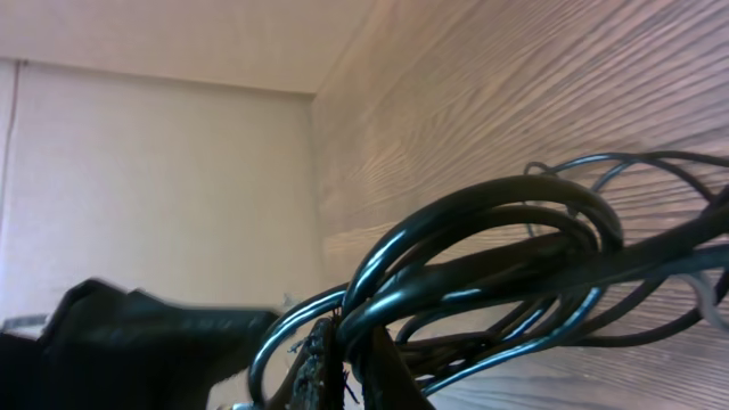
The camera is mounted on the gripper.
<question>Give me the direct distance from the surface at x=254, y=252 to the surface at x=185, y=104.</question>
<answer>About 0.410 metres, straight-line.</answer>
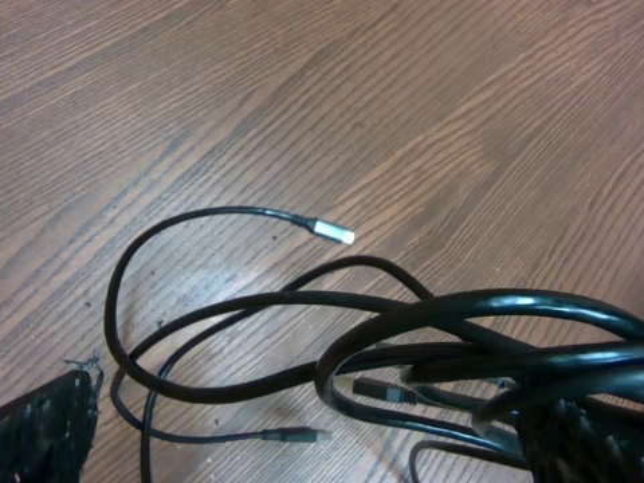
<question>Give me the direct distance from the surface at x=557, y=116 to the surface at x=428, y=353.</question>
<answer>About 0.462 metres, straight-line.</answer>
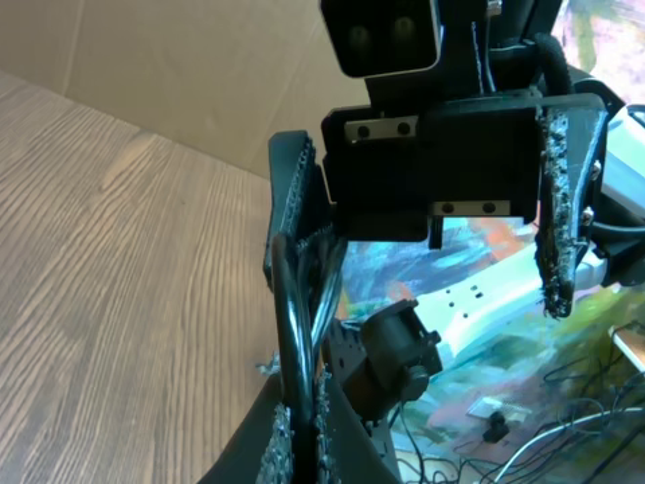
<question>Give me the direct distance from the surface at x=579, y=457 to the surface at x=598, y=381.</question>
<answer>About 0.324 metres, straight-line.</answer>
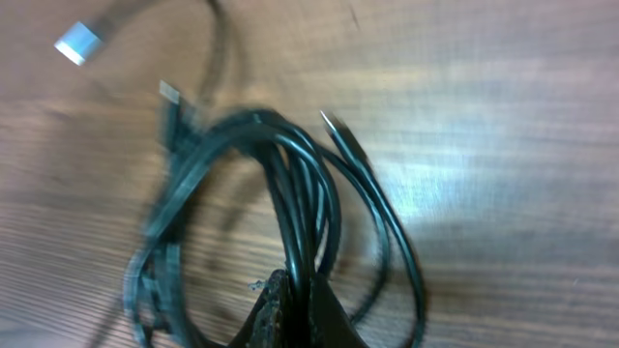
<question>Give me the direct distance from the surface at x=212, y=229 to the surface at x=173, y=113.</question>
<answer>About 0.078 metres, straight-line.</answer>
